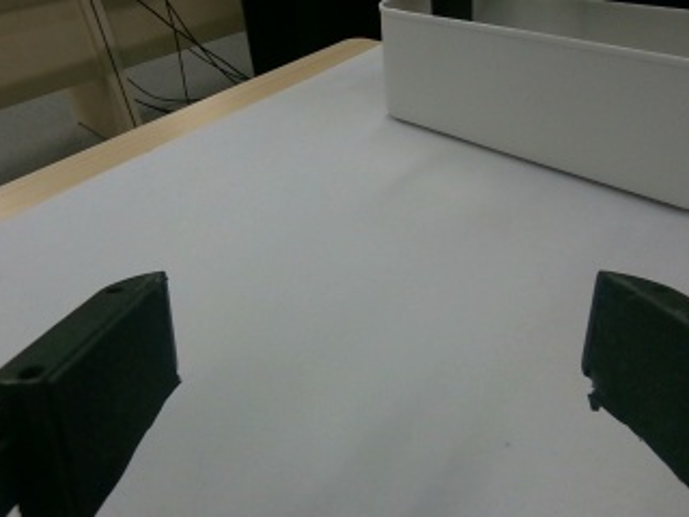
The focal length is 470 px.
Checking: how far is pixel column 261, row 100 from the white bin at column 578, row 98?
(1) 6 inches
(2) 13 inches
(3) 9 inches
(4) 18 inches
(2)
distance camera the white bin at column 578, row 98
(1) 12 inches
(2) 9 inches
(1)
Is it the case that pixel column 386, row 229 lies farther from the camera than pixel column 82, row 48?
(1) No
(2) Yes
(1)
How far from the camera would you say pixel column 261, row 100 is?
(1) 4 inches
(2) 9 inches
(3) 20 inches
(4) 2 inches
(3)
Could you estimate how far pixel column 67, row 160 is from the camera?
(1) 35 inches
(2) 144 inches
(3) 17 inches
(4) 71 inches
(3)
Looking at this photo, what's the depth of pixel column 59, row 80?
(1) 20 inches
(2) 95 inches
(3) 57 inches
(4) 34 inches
(3)
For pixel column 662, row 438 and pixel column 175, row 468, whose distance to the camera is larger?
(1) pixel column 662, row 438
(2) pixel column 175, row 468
(2)
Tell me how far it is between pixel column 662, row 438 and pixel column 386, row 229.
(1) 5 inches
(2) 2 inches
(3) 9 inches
(3)
